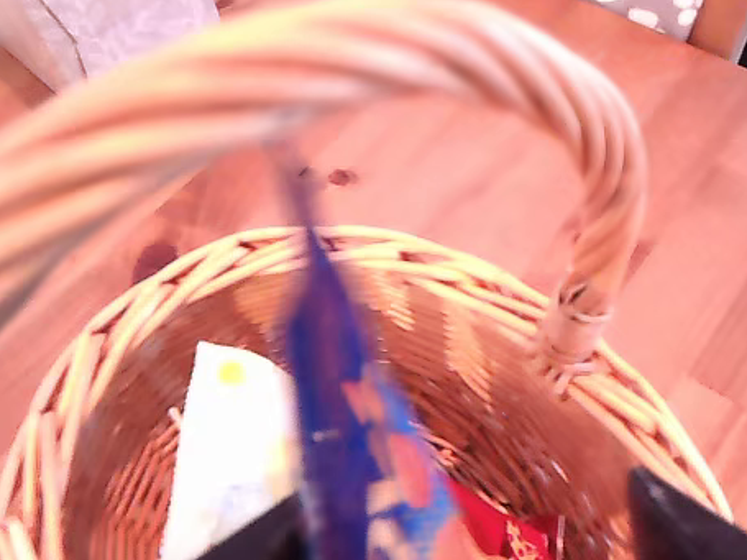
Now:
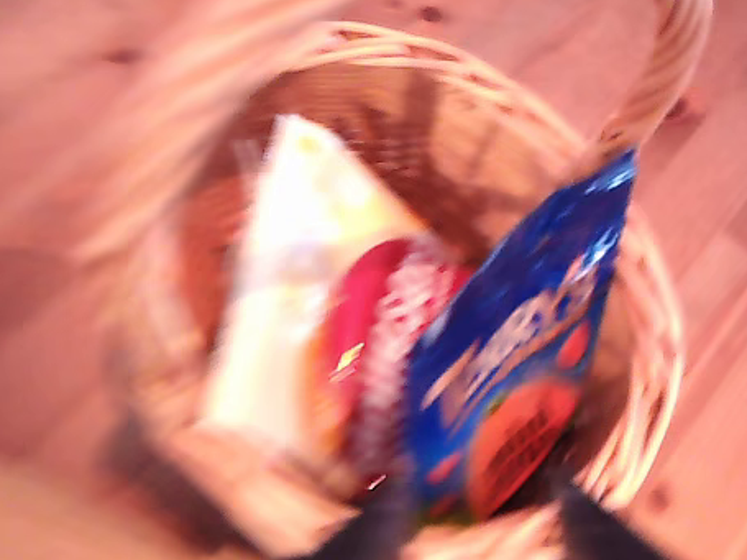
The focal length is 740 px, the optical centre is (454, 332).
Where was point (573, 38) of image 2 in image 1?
[498, 180]
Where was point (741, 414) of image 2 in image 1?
out of view
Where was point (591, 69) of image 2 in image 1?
[519, 210]
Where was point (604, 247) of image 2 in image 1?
moved
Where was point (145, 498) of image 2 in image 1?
out of view
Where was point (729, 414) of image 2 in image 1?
out of view
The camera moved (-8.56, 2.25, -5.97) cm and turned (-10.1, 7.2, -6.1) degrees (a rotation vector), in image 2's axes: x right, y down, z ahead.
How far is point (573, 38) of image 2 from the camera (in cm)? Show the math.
In image 1: (498, 180)
Lens distortion: small
With the camera's turn undone = (498, 180) rotated by (10.1, -7.2, 6.1) degrees = (429, 39)
Shift in x = 429 - 573 = -144 px
Pixels from centre = 429 - 454 = -25 px
Depth = (focal length × move right - pixels from centre × move ahead) / shift = (740 × (-8.56) - (-25) × (-5.97)) / (-144) = (-6334.4 - 149.25) / (-144) = -6483.65 / (-144) = 45.0 cm
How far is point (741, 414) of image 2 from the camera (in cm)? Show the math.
In image 1: out of view, so can't triangulate
Depth by eye ≈ 38.5 cm
